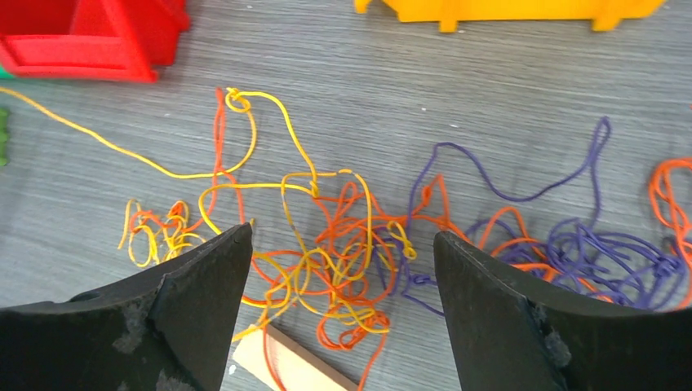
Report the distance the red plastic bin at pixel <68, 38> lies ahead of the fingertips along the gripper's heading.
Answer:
Along the gripper's pointing direction, the red plastic bin at pixel <68, 38> lies ahead of the fingertips by 14.4 centimetres.
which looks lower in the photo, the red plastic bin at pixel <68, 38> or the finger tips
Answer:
In the photo, the finger tips appear lower than the red plastic bin at pixel <68, 38>.
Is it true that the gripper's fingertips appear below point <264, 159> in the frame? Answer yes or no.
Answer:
Yes.
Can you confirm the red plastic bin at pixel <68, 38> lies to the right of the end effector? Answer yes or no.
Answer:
no
